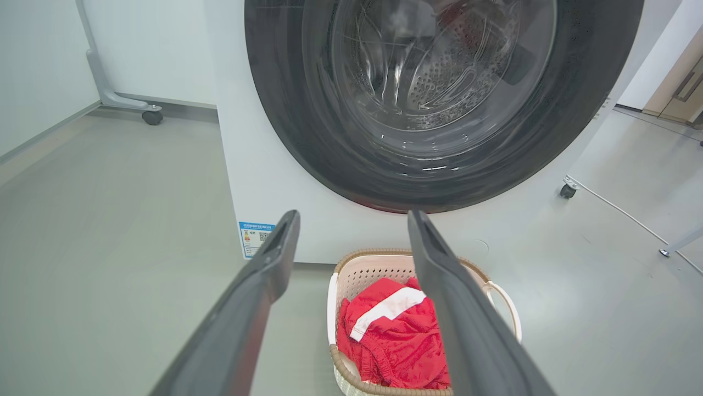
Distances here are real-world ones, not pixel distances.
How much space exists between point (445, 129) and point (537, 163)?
0.16 meters

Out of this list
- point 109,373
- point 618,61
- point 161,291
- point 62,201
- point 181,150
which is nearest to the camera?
point 618,61

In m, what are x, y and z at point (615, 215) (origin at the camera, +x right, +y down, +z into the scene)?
(1.173, 0.019, 1.143)

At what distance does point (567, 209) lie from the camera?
1106mm

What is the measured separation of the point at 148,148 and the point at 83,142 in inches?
8.22

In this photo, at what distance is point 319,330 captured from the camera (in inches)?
21.08

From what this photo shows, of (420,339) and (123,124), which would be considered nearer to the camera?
(420,339)

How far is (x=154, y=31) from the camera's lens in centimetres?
93.1

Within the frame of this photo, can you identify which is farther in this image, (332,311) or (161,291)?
(161,291)

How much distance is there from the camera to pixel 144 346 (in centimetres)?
45.8

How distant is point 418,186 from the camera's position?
45.0cm

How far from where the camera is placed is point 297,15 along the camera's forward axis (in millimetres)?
302

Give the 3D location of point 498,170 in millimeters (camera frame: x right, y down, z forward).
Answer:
(245, -69, 443)

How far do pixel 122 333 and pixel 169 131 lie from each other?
812 mm

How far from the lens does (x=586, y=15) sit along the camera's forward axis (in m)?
0.32

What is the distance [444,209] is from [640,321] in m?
0.77

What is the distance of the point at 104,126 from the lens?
0.96 meters
